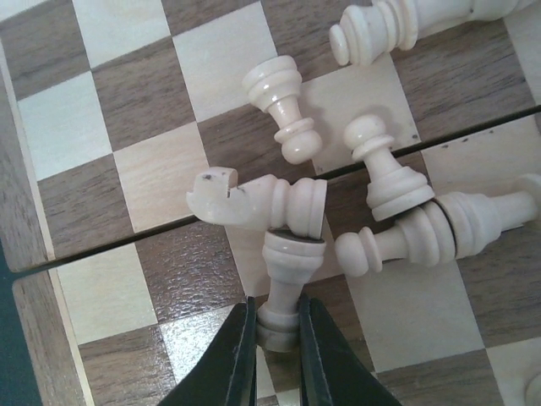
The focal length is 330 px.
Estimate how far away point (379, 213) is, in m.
0.084
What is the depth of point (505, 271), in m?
0.090
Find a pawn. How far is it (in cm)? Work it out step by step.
Position in the image: (271, 85)
Edge pixels: (263, 62), (308, 159)
Span in pixels = sqrt((308 - 263)^2 + (159 - 62)^2) = 107 px
Actual span: about 2.8 cm
Distance from the camera = focal length * actual span / span in pixels = 330 * 2.8 / 107 = 8.6 cm
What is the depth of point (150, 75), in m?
0.108
